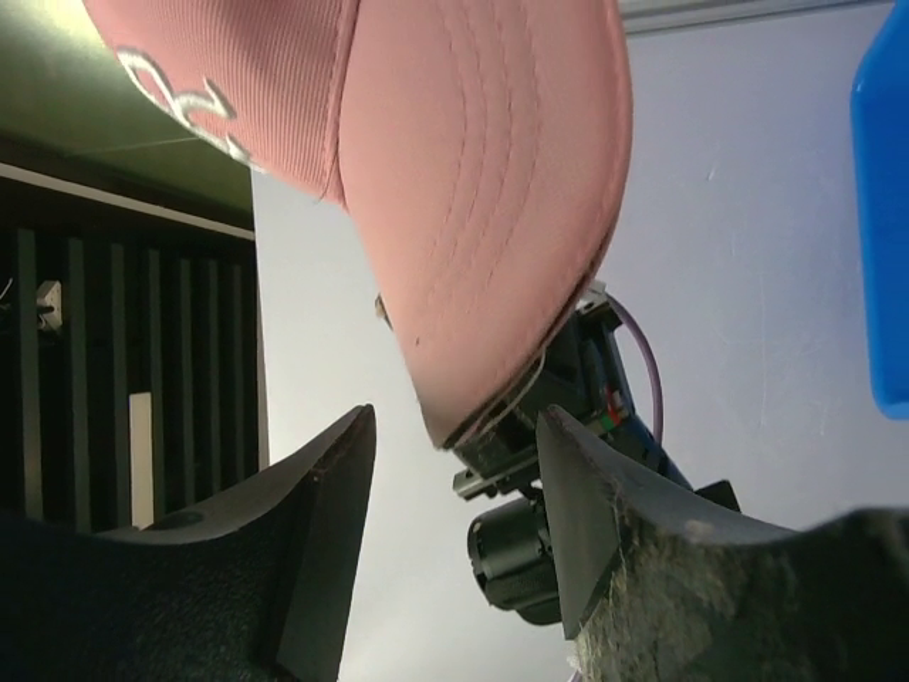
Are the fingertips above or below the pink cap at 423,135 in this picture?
below

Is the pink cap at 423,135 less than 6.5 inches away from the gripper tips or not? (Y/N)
Y

